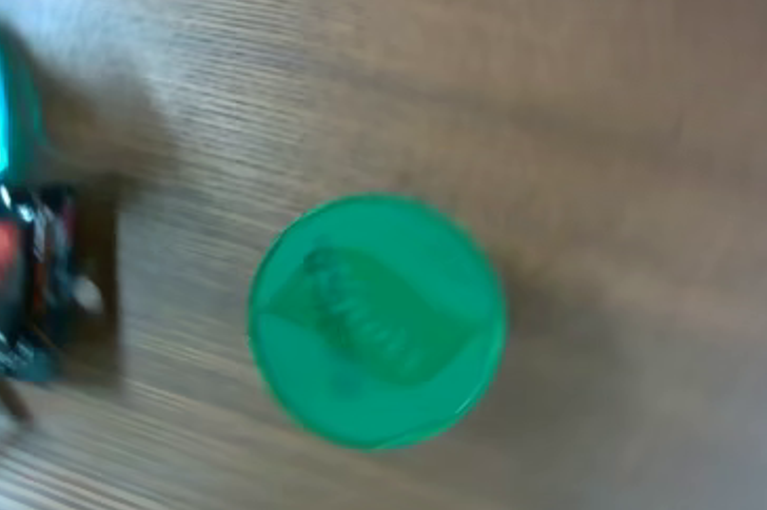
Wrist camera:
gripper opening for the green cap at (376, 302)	6.5 cm.
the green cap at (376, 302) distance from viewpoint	17.3 cm.
